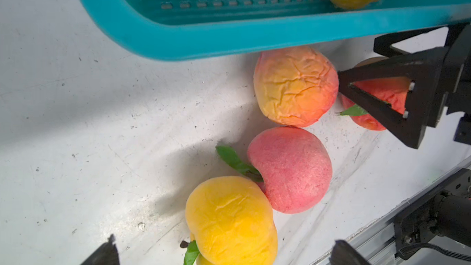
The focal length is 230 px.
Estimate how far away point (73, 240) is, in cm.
18.1
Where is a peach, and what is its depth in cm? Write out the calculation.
Location: (287, 154)
Endpoints: (263, 180), (327, 151)
Span in pixels = √((327 − 263)² + (180 − 151)²) = 70 px
True span ≈ 5.8 cm
Distance = focal length × true span ÷ span in pixels = 230 × 5.8 ÷ 70 = 19.1 cm
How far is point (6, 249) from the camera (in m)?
0.165
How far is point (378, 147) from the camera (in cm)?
31.2
